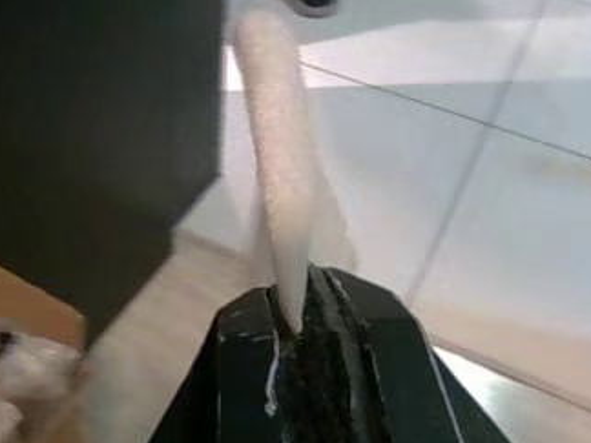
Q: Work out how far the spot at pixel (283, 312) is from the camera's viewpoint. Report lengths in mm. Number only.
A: 85
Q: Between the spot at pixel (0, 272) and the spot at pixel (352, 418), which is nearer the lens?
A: spot at pixel (352, 418)
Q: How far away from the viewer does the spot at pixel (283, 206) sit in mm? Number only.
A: 89
